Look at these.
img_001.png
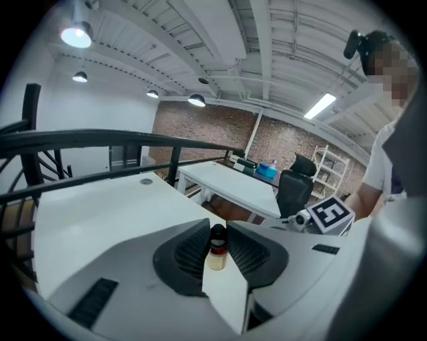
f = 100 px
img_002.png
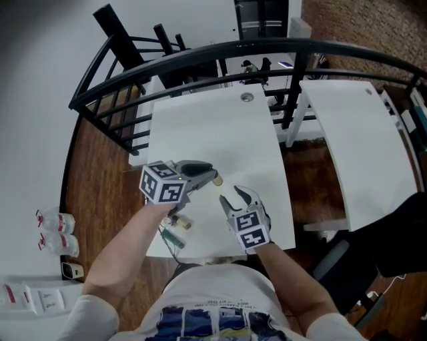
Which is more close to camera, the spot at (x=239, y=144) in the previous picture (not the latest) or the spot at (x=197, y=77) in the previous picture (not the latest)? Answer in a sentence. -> The spot at (x=197, y=77) in the previous picture (not the latest) sits closer.
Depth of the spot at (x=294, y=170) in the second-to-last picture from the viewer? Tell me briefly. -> Roughly 0.77 metres.
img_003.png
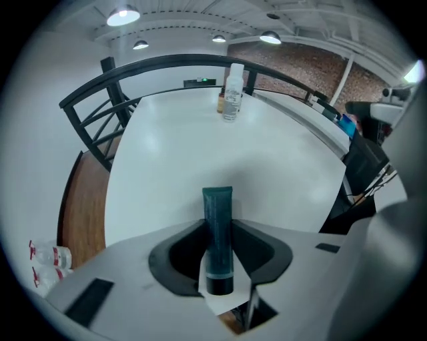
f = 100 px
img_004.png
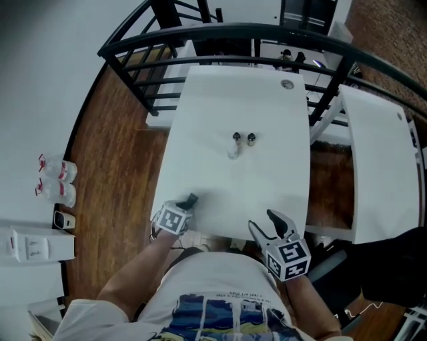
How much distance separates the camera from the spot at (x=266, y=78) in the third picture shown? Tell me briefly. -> 2.91 metres or so.
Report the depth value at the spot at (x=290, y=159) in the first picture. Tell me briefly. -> Around 3.03 metres.
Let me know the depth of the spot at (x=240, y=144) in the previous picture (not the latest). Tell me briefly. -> 0.21 metres or so.
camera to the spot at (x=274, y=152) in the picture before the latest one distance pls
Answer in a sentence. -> I'd say 0.20 metres.
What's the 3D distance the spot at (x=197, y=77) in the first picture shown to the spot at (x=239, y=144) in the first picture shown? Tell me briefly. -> Somewhere around 2.61 metres.
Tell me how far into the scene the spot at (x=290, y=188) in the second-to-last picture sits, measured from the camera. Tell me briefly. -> Looks like 0.15 metres.
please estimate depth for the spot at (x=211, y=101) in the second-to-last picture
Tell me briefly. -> Maybe 0.39 metres.
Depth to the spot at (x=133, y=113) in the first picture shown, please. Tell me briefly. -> 3.75 metres or so.
